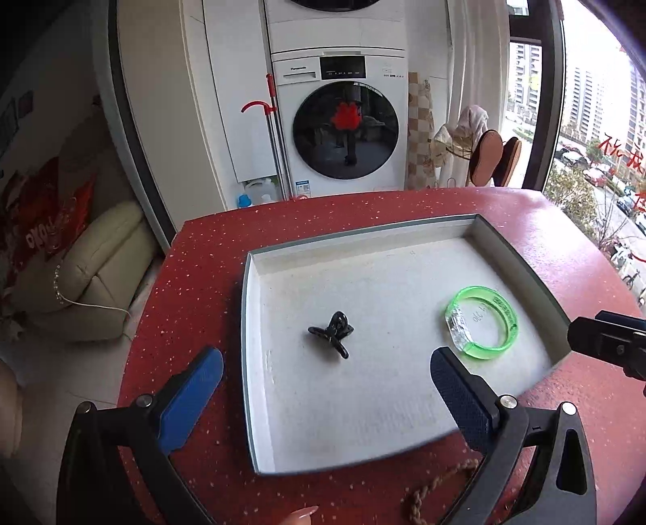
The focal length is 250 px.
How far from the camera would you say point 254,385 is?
16.7 centimetres

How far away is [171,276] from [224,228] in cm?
11.4

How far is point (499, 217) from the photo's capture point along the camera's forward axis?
0.333 metres

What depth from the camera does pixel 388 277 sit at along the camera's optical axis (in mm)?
258

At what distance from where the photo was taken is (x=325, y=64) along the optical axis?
0.768 m

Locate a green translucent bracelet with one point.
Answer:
(481, 320)

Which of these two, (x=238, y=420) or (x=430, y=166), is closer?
(x=238, y=420)

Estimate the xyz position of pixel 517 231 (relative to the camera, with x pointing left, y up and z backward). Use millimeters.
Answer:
(-302, 71, -304)

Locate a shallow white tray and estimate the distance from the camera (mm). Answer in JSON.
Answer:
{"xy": [257, 404], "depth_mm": 160}

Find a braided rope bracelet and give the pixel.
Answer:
[436,489]

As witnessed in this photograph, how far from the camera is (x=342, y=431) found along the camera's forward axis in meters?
0.156

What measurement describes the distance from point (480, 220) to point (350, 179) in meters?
1.003

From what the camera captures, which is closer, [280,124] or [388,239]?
[388,239]

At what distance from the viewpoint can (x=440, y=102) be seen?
39.30 inches

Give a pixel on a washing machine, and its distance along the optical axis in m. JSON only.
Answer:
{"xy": [342, 121], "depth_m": 0.960}

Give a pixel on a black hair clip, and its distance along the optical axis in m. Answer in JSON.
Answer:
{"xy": [332, 332], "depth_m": 0.200}

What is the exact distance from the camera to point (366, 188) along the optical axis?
1235 mm

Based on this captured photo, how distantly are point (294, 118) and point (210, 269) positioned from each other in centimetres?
93.8

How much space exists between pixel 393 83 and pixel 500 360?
1176mm

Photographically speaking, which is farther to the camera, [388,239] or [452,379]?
[388,239]

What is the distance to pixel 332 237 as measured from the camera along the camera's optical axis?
26.5 cm

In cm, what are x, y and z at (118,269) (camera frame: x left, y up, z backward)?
(77.3, 2.4, -69.0)
